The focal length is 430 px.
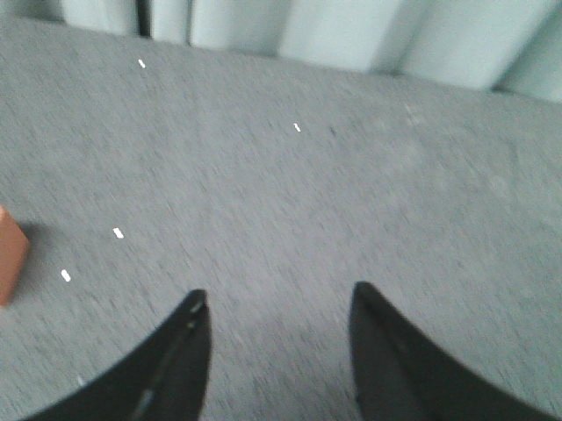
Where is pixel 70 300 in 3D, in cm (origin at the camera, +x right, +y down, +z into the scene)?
(-16.7, 8.1, 35.1)

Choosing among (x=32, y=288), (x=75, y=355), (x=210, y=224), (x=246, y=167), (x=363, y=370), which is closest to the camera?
(x=363, y=370)

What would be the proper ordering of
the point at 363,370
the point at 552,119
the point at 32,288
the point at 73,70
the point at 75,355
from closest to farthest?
the point at 363,370, the point at 75,355, the point at 32,288, the point at 73,70, the point at 552,119

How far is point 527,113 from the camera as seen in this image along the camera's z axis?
577 mm

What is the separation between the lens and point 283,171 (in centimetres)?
45.7

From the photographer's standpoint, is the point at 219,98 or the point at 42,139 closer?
the point at 42,139

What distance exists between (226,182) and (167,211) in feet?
0.216

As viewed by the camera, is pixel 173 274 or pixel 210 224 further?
pixel 210 224

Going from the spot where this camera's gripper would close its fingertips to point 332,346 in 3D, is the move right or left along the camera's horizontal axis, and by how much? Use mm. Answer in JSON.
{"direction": "right", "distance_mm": 43}

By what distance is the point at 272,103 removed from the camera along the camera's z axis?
0.511m

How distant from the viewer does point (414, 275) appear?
41.6 cm

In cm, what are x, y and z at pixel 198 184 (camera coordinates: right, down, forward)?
(-8.0, -1.6, 43.1)

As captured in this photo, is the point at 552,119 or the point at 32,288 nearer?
the point at 32,288

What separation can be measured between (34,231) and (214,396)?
0.683 feet

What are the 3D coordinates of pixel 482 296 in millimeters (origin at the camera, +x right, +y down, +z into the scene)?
(195, 91, 417)

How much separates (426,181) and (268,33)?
0.265m

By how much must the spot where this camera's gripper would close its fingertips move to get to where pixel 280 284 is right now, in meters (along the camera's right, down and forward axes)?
(-0.001, 0.044, 0.271)

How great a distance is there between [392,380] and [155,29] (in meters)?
0.534

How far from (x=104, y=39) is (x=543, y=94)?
0.581 metres

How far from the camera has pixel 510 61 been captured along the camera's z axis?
563mm

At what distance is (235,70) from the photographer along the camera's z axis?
530 mm

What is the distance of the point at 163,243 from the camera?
1.283ft

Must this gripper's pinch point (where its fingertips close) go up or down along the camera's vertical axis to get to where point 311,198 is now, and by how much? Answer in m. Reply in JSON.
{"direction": "up", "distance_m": 0.034}

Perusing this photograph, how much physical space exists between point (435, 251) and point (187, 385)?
0.391 meters

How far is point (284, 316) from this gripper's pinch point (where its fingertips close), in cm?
26.5

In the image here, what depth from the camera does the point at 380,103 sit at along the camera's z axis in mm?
541

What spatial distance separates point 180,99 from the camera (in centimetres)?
48.8
